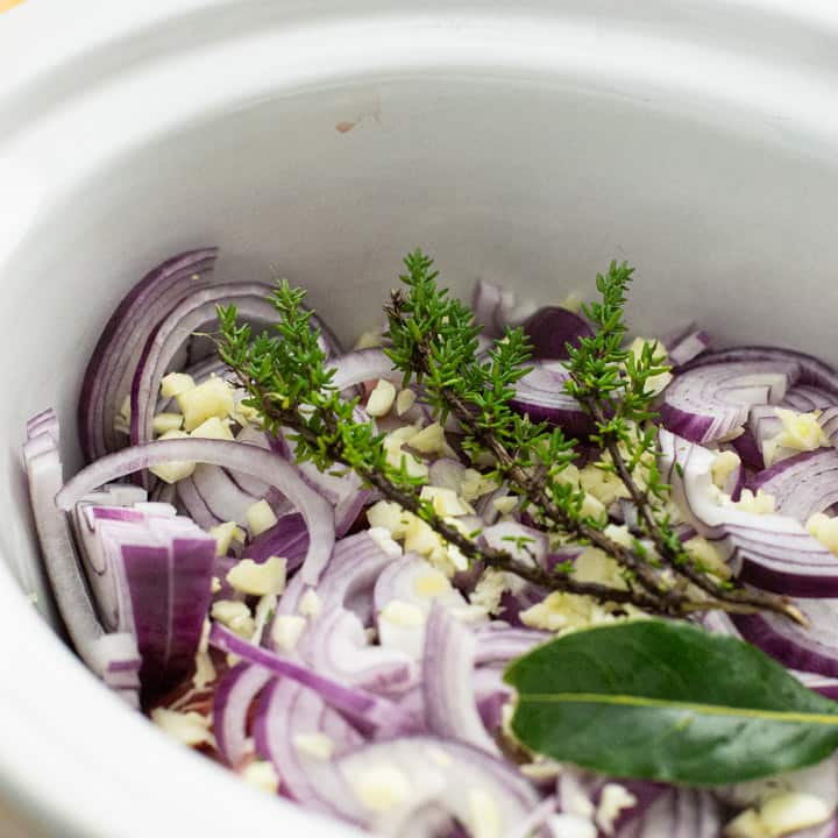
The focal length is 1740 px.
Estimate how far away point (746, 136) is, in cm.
39.6
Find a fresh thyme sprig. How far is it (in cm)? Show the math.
Position in the image: (489, 432)
Edges: (219, 311), (792, 613)
Apparent size = sqrt((792 - 219)**2 + (613 - 311)**2) = 648 px
Real size ~ 13.4 cm
Depth = focal length * real size / apparent size = 1740 * 13.4 / 648 = 36.0 cm
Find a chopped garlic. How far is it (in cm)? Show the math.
Position in the image: (795, 434)
Edges: (764, 451), (819, 423)
Apparent size = sqrt((819 - 764)**2 + (451 - 423)**2) = 62 px
Real size ~ 1.4 cm
Depth = focal length * real size / apparent size = 1740 * 1.4 / 62 = 39.3 cm
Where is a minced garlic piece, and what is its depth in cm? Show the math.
Position in the image: (258, 576)
Edges: (227, 577), (284, 576)
Apparent size = sqrt((284 - 227)**2 + (577 - 576)**2) = 57 px
Real size ~ 1.2 cm
Depth = focal length * real size / apparent size = 1740 * 1.2 / 57 = 36.6 cm
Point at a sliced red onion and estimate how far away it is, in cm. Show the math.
Position in the image: (228, 460)
Edges: (86, 467), (331, 511)
Apparent size = sqrt((331 - 86)**2 + (511 - 467)**2) = 249 px
Real size ~ 5.2 cm
Depth = focal length * real size / apparent size = 1740 * 5.2 / 249 = 36.3 cm
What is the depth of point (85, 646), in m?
0.34
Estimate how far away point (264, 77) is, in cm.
38.9
